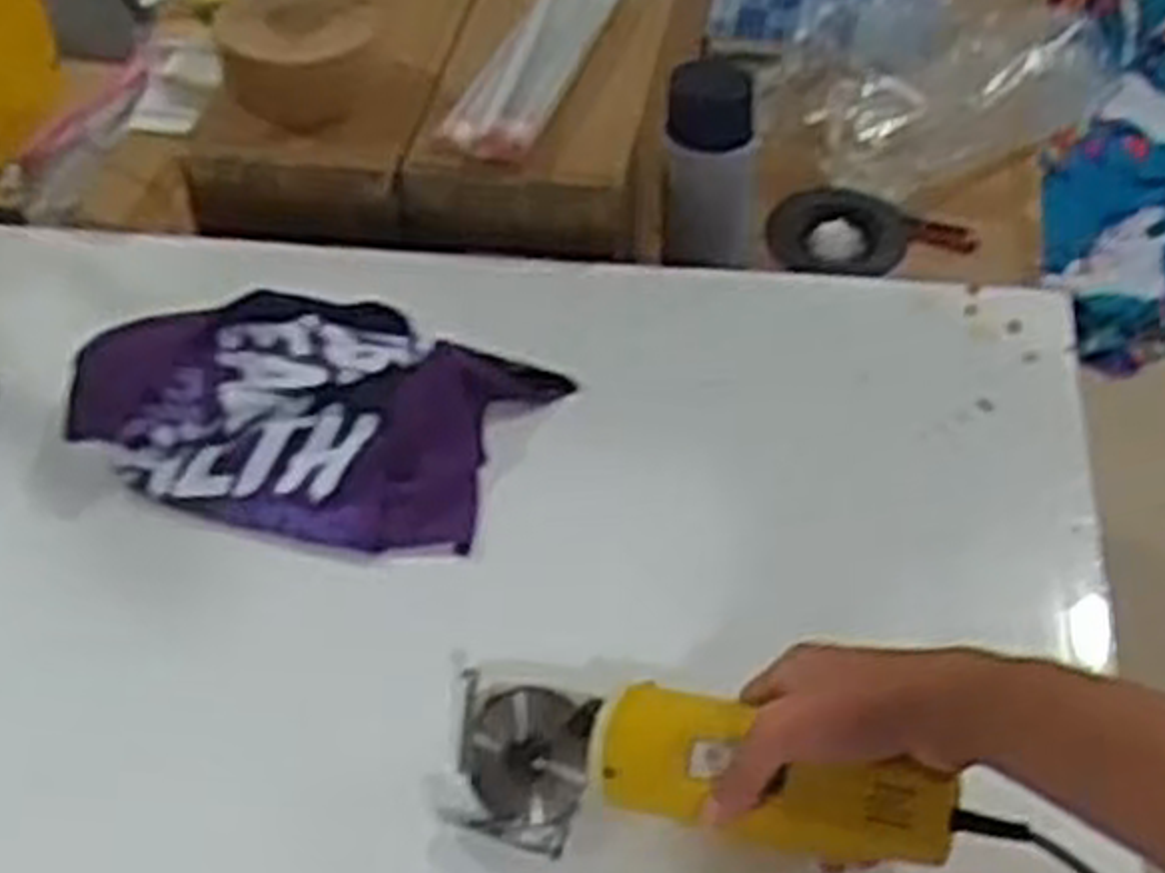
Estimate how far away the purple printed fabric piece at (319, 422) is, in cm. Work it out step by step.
Endpoints: (74, 358), (487, 461)
Physical span ≈ 25.7 cm
Apparent span = √((487 - 74)² + (461 - 358)²) = 426 px
Focal length ≈ 1600 px
Depth = focal length · physical span / apparent span = 1600 · 25.7 / 426 = 96.5 cm
